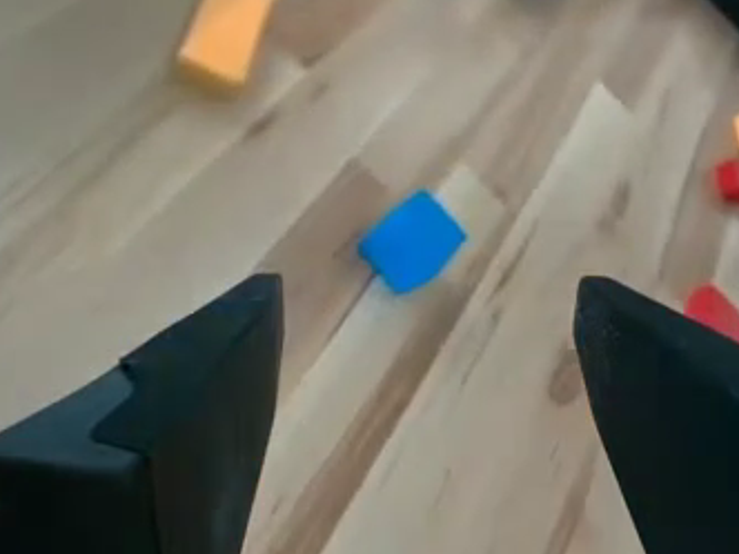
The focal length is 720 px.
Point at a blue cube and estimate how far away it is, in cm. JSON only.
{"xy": [412, 243], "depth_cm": 31.4}
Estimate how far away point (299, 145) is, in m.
0.33
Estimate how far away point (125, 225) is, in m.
0.28
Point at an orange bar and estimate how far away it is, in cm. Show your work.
Pixel: (225, 25)
Edge pixels: (190, 17), (262, 41)
Span in the image = √((262 - 190)² + (41 - 17)²) = 76 px
Real span ≈ 3.3 cm
Depth = focal length × real span / span in the image = 720 × 3.3 / 76 = 31.3 cm
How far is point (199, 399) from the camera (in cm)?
6.9
